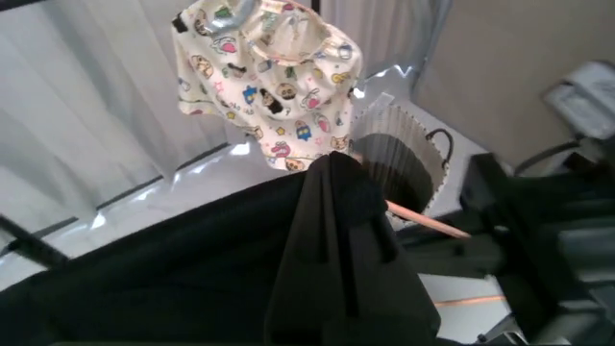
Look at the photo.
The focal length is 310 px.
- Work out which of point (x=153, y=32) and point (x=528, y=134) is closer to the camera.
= point (x=153, y=32)
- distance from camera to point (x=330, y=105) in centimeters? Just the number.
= 68.7
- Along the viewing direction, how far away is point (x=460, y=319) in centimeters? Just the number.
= 112.3
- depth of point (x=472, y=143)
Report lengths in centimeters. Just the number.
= 166.4
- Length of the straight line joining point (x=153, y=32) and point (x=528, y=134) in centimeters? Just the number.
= 165.9
